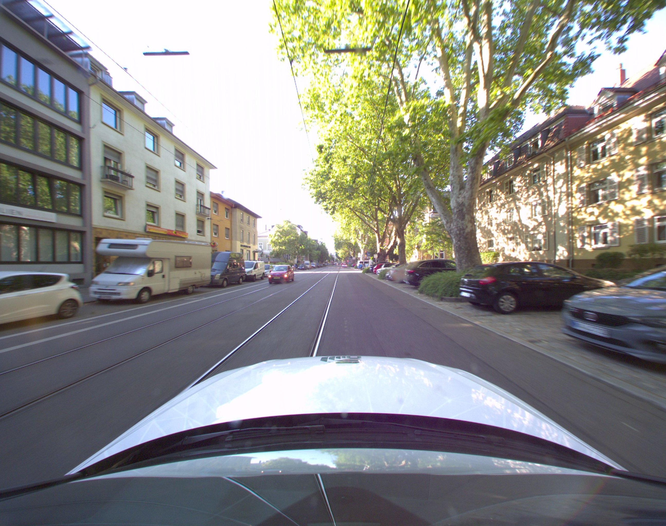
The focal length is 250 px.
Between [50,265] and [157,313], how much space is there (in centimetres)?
1099

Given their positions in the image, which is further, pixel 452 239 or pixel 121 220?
pixel 121 220

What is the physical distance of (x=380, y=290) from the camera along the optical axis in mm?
13979

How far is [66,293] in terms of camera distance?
789 cm

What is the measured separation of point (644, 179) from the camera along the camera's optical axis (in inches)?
569

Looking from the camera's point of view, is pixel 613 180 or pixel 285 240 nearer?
pixel 613 180

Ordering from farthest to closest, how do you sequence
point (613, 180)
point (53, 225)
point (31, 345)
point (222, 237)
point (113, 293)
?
point (222, 237), point (613, 180), point (53, 225), point (113, 293), point (31, 345)

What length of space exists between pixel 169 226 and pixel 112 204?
4.25m

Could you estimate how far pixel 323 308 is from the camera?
8.72m

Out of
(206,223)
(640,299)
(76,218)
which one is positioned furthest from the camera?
(206,223)

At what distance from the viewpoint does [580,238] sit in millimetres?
18296

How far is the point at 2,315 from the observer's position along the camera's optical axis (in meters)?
6.38

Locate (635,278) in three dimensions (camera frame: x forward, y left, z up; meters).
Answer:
(4.50, -5.37, -0.29)

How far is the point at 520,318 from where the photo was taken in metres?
6.49

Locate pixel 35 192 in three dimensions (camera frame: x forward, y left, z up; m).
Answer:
(12.98, 15.76, 3.56)

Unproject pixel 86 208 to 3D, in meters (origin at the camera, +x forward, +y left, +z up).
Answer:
(15.33, 15.42, 3.24)

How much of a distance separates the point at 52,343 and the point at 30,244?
12877 millimetres

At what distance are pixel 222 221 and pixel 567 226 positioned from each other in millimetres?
33154

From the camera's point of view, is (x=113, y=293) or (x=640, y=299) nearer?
(x=640, y=299)

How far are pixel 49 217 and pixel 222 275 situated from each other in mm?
9109

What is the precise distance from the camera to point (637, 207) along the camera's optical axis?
48.6 feet

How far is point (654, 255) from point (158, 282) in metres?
24.5

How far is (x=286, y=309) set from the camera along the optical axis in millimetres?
8636
